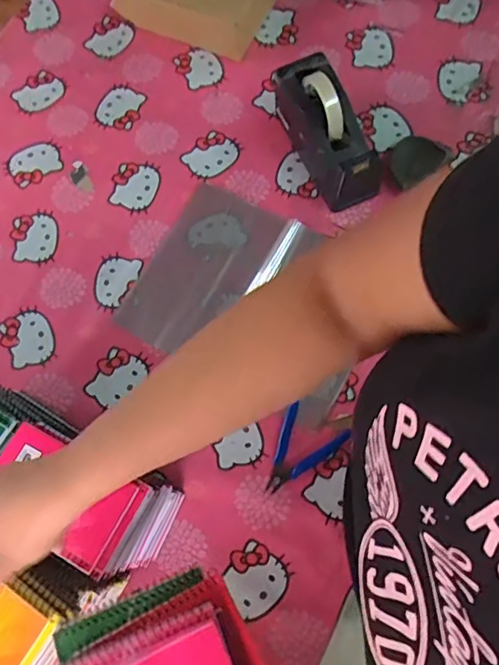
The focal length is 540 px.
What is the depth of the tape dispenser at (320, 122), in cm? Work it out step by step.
Edges: (290, 63), (362, 202)
Physical size parallel to the image plane ≈ 22.3 cm
Size in pixels = √((362 - 290)² + (202 - 63)²) = 157 px
Distance from the camera = focal length × physical size / size in pixels = 540 × 22.3 / 157 = 76.7 cm
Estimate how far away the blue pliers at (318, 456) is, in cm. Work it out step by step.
Edges: (267, 488), (350, 429)
Physical size parallel to the image plane ≈ 12.7 cm
Size in pixels = √((350 - 267)² + (488 - 429)²) = 102 px
Distance from the camera = focal length × physical size / size in pixels = 540 × 12.7 / 102 = 67.2 cm
